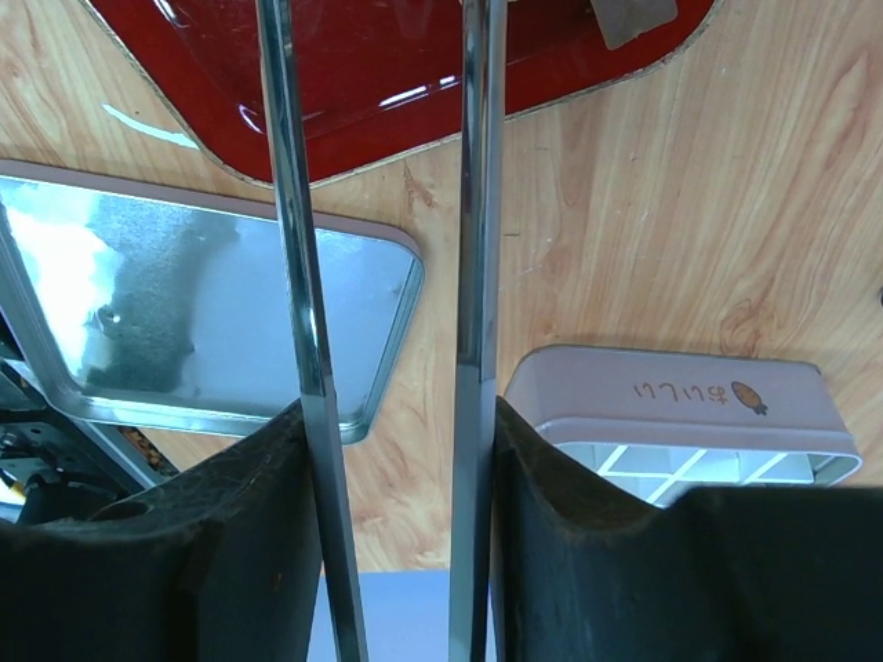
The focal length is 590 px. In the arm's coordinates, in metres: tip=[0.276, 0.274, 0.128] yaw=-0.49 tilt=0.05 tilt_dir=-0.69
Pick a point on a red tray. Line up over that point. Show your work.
Red tray: pixel (381, 44)
Going straight down, the gripper lands at: (399, 143)
Offset right in the picture ≈ -0.004 m
Offset up in the picture ≈ 0.039 m
Picture right, in the arm's axes = (cos(yaw), sin(yaw)) = (cos(-0.49), sin(-0.49)) = (0.882, -0.471)
Picture up, in the arm's axes = (-sin(yaw), cos(yaw)) = (0.471, 0.882)
Move = offset right × picture right + offset up × picture up = -0.004 × (0.882, -0.471) + 0.039 × (0.471, 0.882) = (0.015, 0.036) m
Target = tip + move = (0.276, 0.274) + (0.015, 0.036) = (0.291, 0.310) m
Length of the move = √(0.015² + 0.036²) = 0.039 m
Already lined up (within 0.02 m)? 0.039 ≥ 0.02, so no
